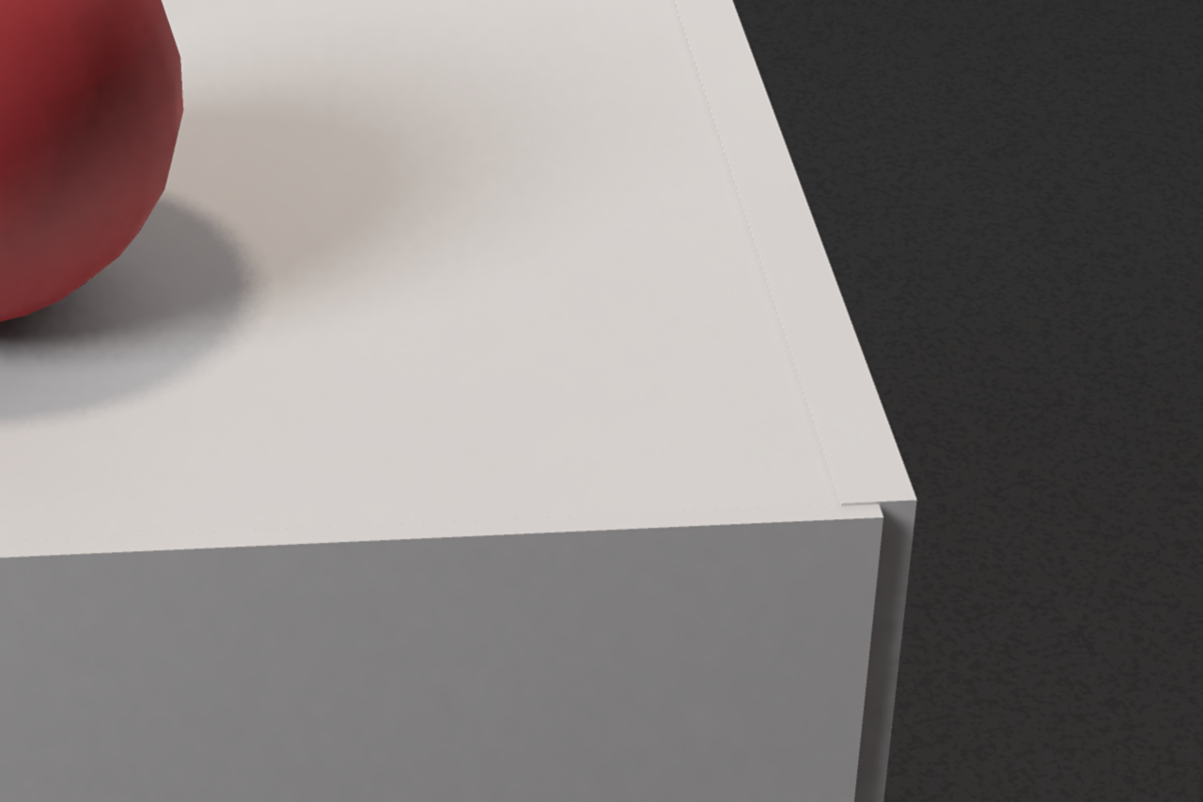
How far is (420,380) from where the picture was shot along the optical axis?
47.0 centimetres

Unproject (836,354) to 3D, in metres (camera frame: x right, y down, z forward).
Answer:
(0.039, -0.008, 0.480)

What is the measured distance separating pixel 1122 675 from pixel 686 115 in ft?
2.63

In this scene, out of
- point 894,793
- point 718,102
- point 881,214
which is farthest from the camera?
point 881,214

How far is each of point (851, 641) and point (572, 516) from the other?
0.166 feet

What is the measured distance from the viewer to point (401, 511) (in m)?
0.44

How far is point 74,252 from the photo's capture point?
456 millimetres

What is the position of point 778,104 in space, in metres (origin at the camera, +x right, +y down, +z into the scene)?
(0.109, -0.182, 1.767)

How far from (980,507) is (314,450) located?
3.238 feet

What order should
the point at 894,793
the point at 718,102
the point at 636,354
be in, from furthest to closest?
the point at 894,793, the point at 718,102, the point at 636,354

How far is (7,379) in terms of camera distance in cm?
46.7

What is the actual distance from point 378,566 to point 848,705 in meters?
0.08

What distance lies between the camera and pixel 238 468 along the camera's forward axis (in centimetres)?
44.8

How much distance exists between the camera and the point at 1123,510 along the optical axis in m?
1.41

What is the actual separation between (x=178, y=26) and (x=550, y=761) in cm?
19.3

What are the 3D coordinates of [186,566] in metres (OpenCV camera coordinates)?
(-0.062, 0.025, 0.431)

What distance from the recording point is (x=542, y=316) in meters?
0.49

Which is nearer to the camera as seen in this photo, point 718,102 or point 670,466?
point 670,466

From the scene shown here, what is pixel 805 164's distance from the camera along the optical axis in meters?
1.70

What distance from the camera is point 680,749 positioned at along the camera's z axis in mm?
462

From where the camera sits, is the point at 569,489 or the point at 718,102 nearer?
the point at 569,489

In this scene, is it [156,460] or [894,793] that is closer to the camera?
[156,460]

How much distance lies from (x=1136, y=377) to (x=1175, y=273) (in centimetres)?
11.7
